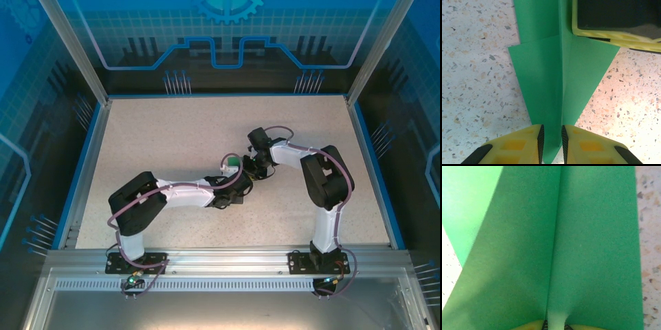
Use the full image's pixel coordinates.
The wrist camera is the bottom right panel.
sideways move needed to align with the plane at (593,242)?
Something like 1.2 cm to the right.

